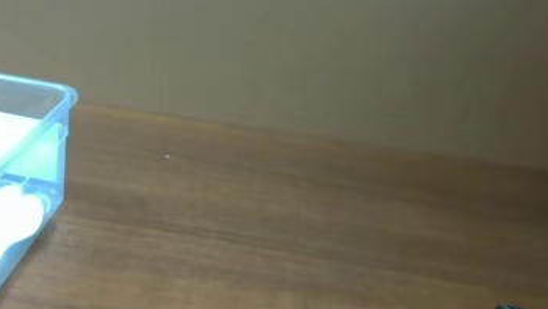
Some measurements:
Q: Please identify which of pixel column 299, row 225 and pixel column 301, row 21 is nearest the camera. Answer in a sentence.
A: Between pixel column 299, row 225 and pixel column 301, row 21, the one that comes first in depth is pixel column 299, row 225.
Q: What depth would a depth sensor at the camera report for pixel column 487, row 145, in millimetres? Answer in a sentence.
A: Measured from the camera, pixel column 487, row 145 is 665mm away.
Q: Estimate the true distance between pixel column 542, row 14 and pixel column 299, row 225. Use millimetres. Answer in a sentence.
A: Pixel column 299, row 225 lies at a distance from pixel column 542, row 14 of about 376mm.
Q: At what distance from the camera does pixel column 115, row 298 appear, in millimetres? Answer in a sentence.
A: The camera is separated from pixel column 115, row 298 by 345mm.
Q: Depth reading at pixel column 86, row 265, in millimetres? Answer in a sentence.
A: Relative to the camera, pixel column 86, row 265 sits at a depth of 367mm.
Q: If you stretched a string from pixel column 487, row 145 straight to pixel column 115, row 298, how long would it be, in millimetres? Answer in a sentence.
A: The estimated distance from pixel column 115, row 298 to pixel column 487, row 145 is 509mm.
Q: Quick one: depth of pixel column 44, row 173, in millimetres? Answer in a sentence.
A: Looking through the camera, pixel column 44, row 173 is about 365mm away.
